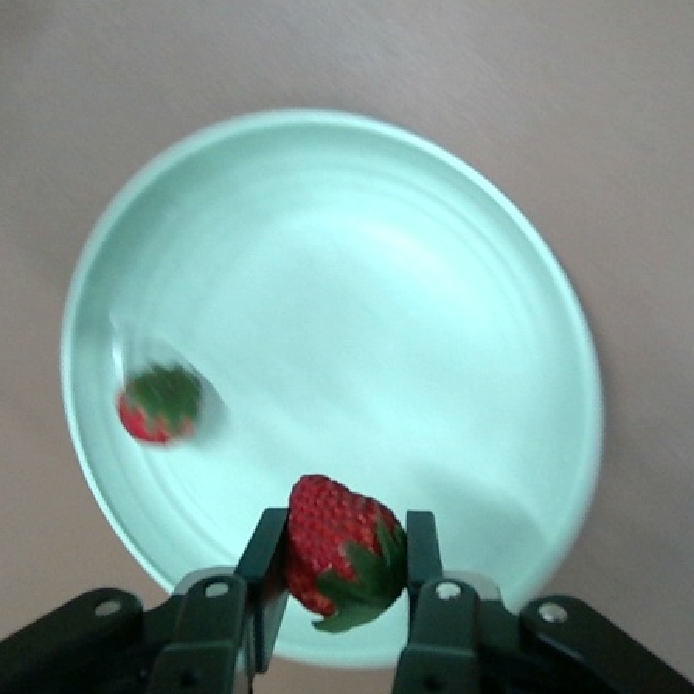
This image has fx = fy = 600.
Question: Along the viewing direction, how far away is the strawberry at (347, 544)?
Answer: 13.8 cm, roughly.

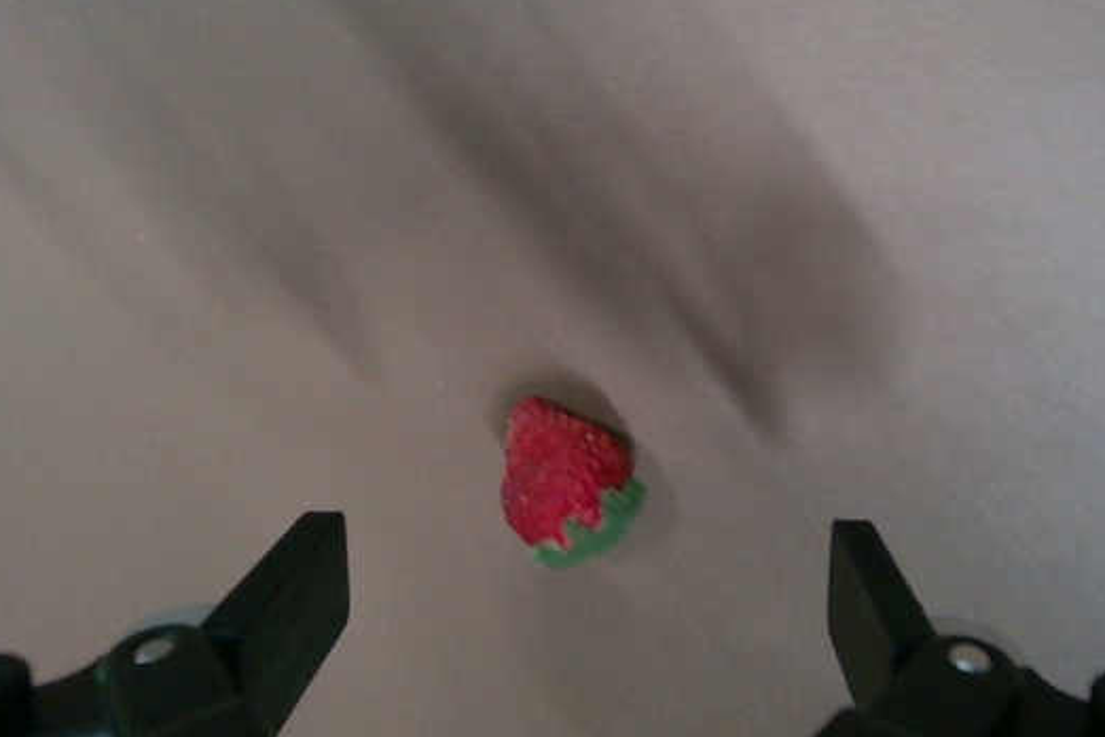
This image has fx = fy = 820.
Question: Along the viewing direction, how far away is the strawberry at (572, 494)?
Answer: 17.6 cm, roughly.

